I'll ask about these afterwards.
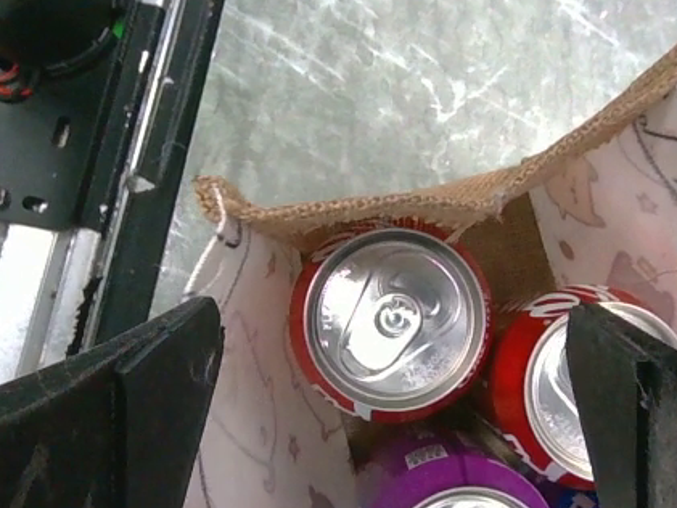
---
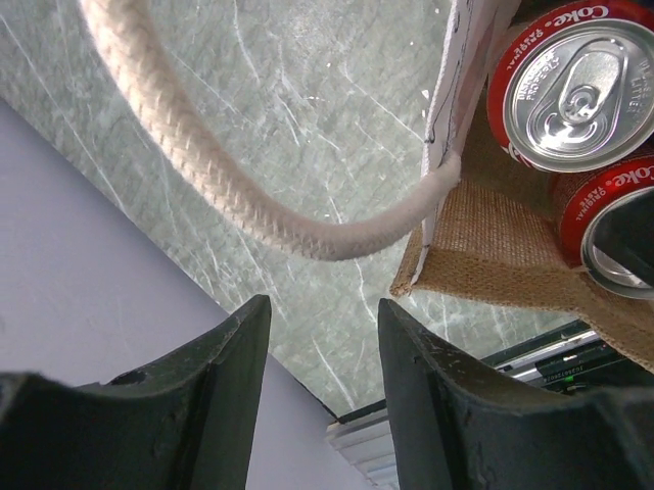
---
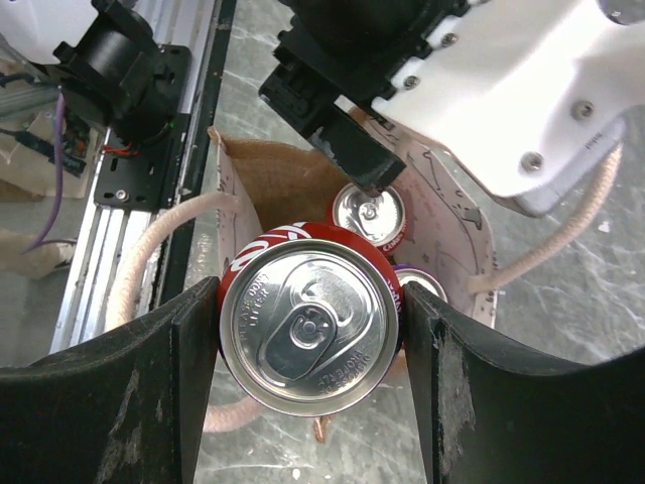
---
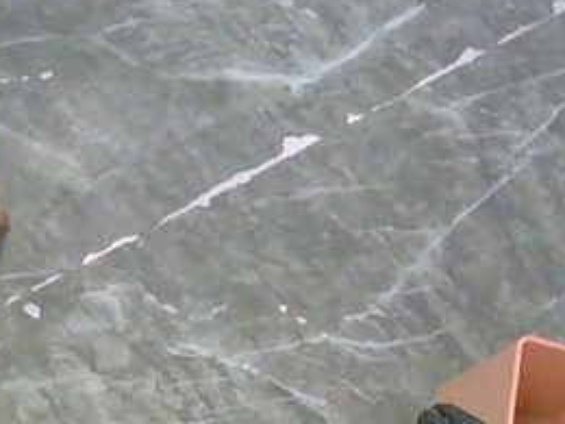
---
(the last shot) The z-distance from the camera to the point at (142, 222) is 426 mm.
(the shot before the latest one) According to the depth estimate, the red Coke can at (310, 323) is 121 mm from the camera.
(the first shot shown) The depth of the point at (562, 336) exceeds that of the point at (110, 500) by 87 mm.
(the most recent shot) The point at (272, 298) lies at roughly 424 mm from the camera.
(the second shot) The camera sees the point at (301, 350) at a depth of 441 mm.
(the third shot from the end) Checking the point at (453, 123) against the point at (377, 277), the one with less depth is the point at (453, 123).
